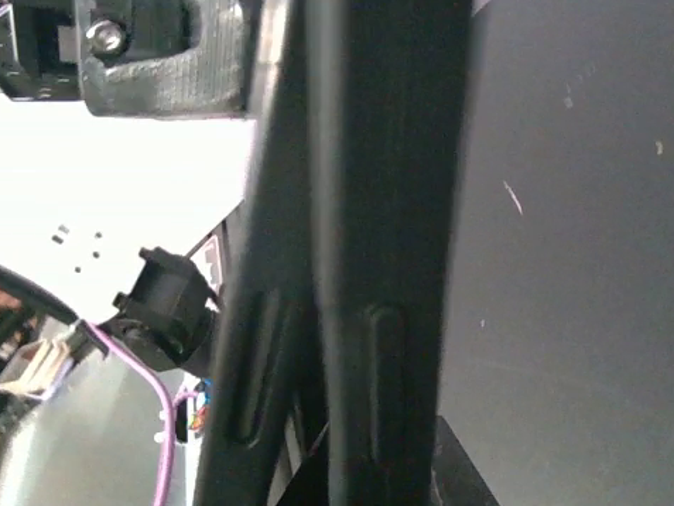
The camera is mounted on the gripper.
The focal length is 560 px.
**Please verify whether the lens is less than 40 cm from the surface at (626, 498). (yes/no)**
Yes.

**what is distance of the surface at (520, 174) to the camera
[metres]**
About 0.451 m.

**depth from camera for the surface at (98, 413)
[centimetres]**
About 73.5 cm.

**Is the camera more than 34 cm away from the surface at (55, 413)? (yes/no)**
Yes.

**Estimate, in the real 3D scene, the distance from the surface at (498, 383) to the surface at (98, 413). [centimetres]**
About 57.8 cm.

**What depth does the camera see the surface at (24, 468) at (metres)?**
About 0.798 m.

